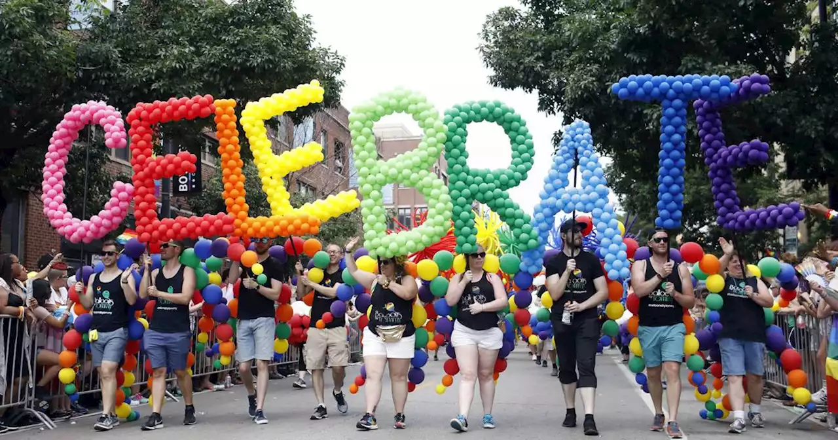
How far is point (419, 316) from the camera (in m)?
8.688
